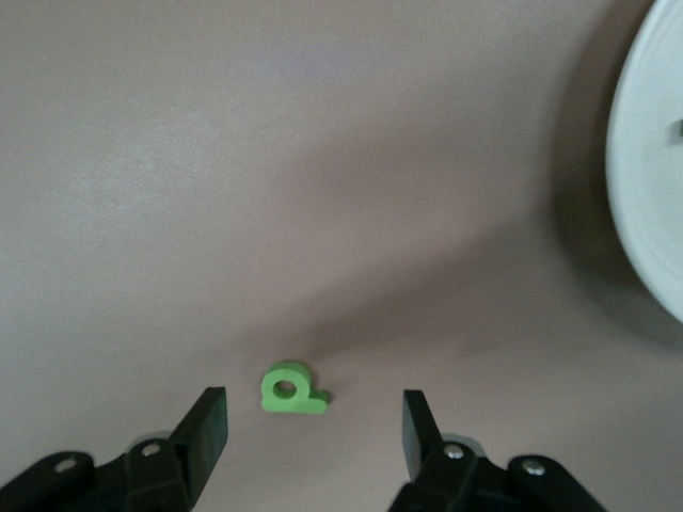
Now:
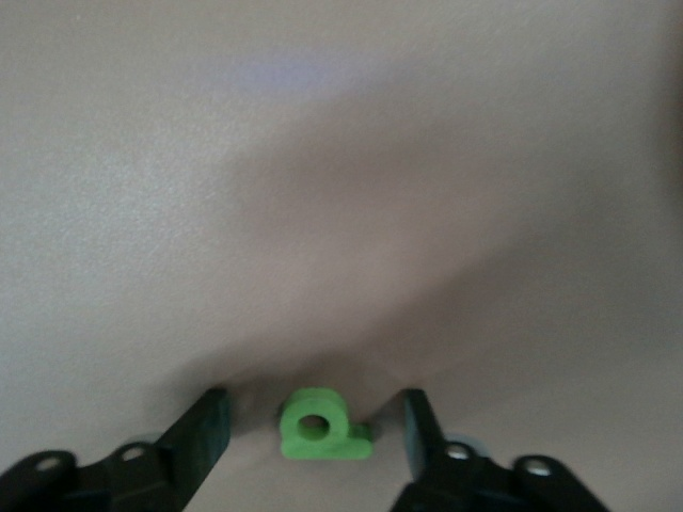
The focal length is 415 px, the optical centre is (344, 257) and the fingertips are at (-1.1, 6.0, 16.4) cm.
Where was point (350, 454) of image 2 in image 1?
[310, 410]
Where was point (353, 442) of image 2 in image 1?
[313, 401]
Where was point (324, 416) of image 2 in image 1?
[293, 382]
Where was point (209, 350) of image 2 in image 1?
[210, 332]
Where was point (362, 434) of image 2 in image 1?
[319, 396]
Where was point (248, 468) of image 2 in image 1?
[237, 417]
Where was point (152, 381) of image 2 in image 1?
[156, 360]
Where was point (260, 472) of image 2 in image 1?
[246, 420]
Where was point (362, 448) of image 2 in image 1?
[319, 406]
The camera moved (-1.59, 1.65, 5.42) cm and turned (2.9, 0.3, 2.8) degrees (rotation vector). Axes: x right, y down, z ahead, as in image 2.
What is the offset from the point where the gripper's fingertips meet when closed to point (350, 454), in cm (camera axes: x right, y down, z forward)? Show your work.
In image 1: (310, 410)
Lens distortion: small
Without the rotation = (310, 410) rotated by (-2.9, -0.3, -2.8) degrees = (315, 436)
Parallax in x = 315 - 350 = -35 px
Pixels from centre = 315 - 344 = -29 px
Depth = (focal length · move right - pixels from centre · move ahead) / parallax = (415 · (-1.59) - (-29) · 5.42) / (-35) = (-659.85 - (-157.18)) / (-35) = -502.67 / (-35) = 14.4 cm
Right of the camera = (x - centre x) · depth / focal length = (350 - 344) · 14.4 / 415 = 0.2 cm
Down from the camera = (y - centre y) · depth / focal length = (454 - 257) · 14.4 / 415 = 6.8 cm
From the fingertips = (right, down, depth) - fingertips = (0.2, 6.8, 14.4) - (-1.1, 6.0, 16.4) = (1.3, 0.8, -2.0) cm
Is that point where the fingertips would close? yes
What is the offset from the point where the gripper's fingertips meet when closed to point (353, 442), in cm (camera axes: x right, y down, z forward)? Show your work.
In image 1: (313, 401)
Lens distortion: small
Without the rotation = (313, 401) rotated by (-2.9, -0.3, -2.8) degrees = (318, 426)
Parallax in x = 318 - 353 = -35 px
Pixels from centre = 318 - 344 = -26 px
Depth = (focal length · move right - pixels from centre · move ahead) / parallax = (415 · (-1.59) - (-26) · 5.42) / (-35) = (-659.85 - (-140.92)) / (-35) = -518.93 / (-35) = 14.8 cm
Right of the camera = (x - centre x) · depth / focal length = (353 - 344) · 14.8 / 415 = 0.3 cm
Down from the camera = (y - centre y) · depth / focal length = (442 - 257) · 14.8 / 415 = 6.6 cm
From the fingertips = (right, down, depth) - fingertips = (0.3, 6.6, 14.8) - (-1.1, 6.0, 16.4) = (1.4, 0.6, -1.6) cm
Is that point where the fingertips would close? yes
